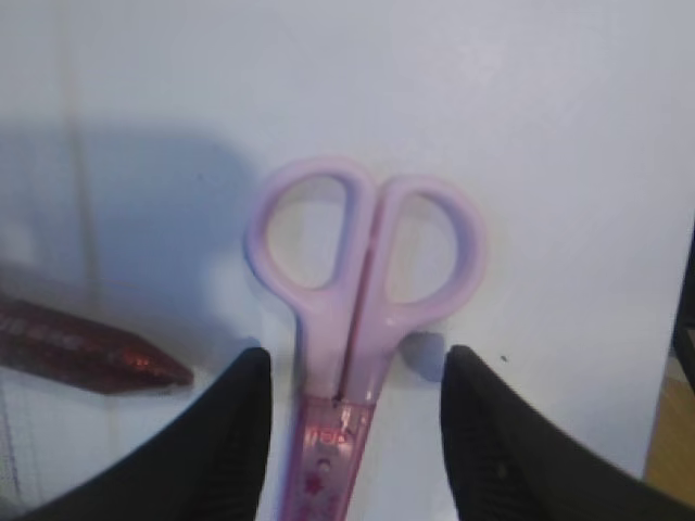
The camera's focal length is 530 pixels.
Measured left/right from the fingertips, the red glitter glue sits 5.8 cm left.
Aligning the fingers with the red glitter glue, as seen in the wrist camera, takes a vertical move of 1.3 cm up.
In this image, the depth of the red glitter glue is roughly 11.1 cm.
